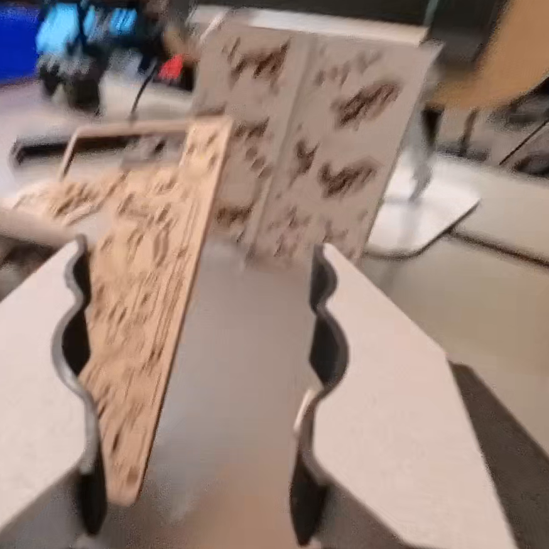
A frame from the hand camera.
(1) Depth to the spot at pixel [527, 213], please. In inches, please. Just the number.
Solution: 19.5
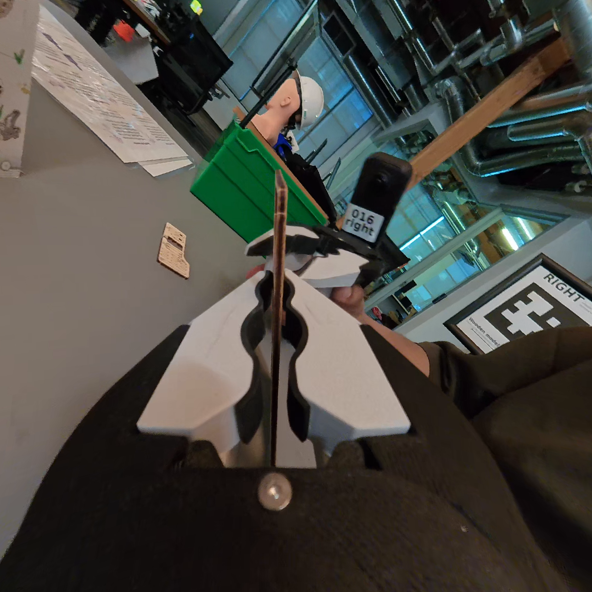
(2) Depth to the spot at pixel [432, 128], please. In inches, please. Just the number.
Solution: 149.1
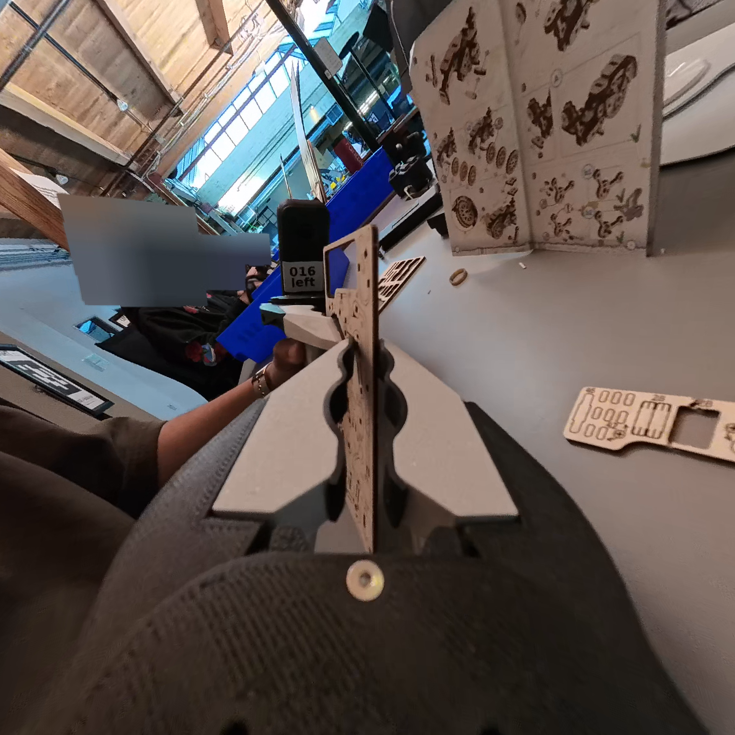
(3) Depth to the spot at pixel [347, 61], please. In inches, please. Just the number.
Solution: 177.7
